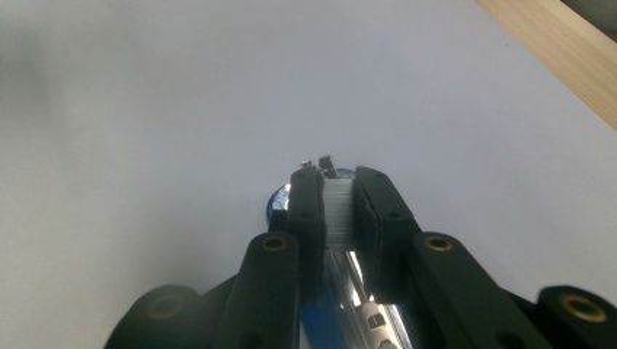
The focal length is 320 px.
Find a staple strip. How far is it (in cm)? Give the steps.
Position in the image: (335, 211)
Edge pixels: (337, 179), (340, 248)
Apparent size = sqrt((340 - 337)**2 + (248 - 179)**2) = 69 px
Actual size ~ 2.0 cm
Distance = focal length * actual size / apparent size = 320 * 2.0 / 69 = 9.3 cm
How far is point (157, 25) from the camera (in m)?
0.254
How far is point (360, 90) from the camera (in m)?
0.218
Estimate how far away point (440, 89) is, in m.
0.217
